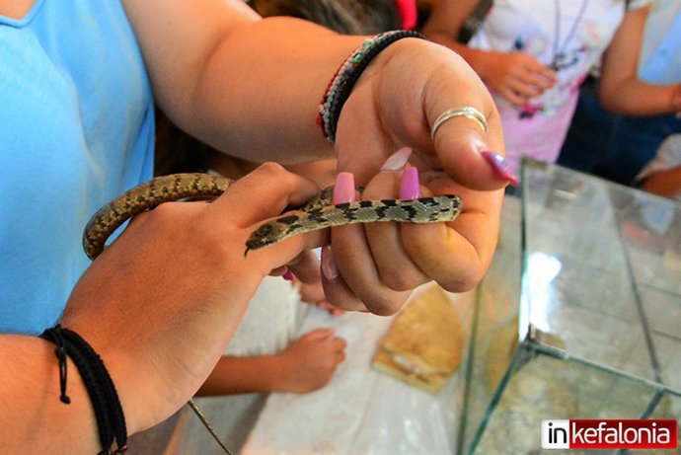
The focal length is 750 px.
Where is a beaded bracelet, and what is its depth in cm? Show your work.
Location: (352, 77)
Edge pixels: (317, 123), (397, 30)
Size in pixels = √((397 - 317)² + (123 - 30)²) = 123 px
Actual size ≈ 6.4 cm
Distance from the camera = focal length × actual size / size in pixels = 750 × 6.4 / 123 = 39.0 cm
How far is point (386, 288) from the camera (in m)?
0.354
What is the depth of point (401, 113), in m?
0.356
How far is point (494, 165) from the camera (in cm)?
30.9
